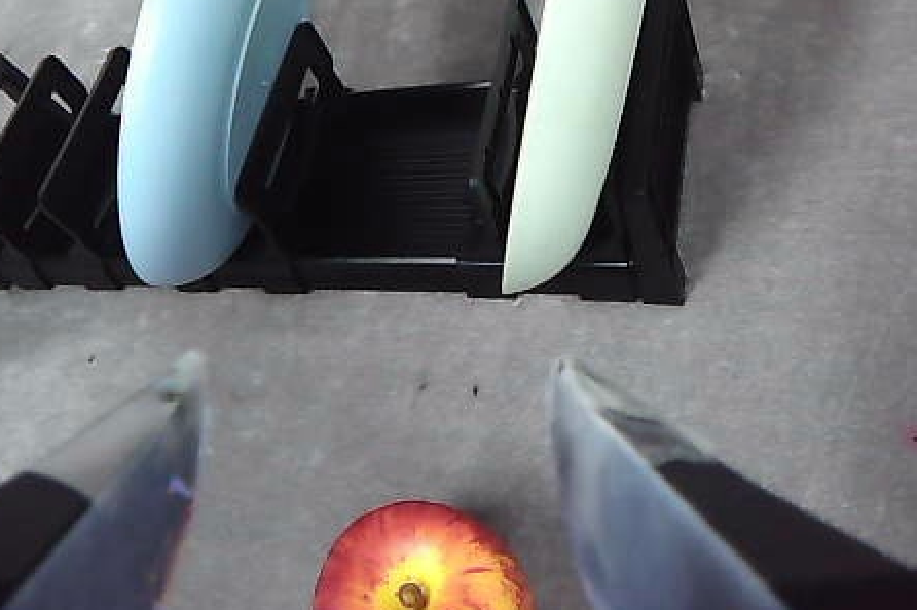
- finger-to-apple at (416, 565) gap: 185 millimeters
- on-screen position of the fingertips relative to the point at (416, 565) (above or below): above
